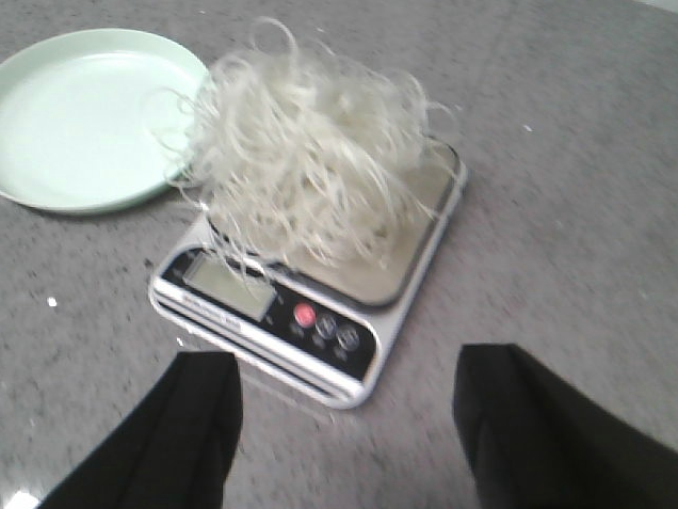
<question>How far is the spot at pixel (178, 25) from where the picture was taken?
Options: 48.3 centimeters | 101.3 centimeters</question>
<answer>48.3 centimeters</answer>
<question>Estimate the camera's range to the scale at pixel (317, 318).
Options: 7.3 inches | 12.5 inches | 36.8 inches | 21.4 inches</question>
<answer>12.5 inches</answer>
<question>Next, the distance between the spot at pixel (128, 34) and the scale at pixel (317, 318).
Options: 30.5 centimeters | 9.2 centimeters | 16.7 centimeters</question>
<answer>30.5 centimeters</answer>
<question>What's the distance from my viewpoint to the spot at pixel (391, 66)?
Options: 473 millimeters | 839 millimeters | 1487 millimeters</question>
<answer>473 millimeters</answer>
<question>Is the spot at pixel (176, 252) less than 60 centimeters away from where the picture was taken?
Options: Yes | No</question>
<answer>Yes</answer>
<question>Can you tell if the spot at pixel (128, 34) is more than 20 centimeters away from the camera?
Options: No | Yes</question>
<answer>Yes</answer>
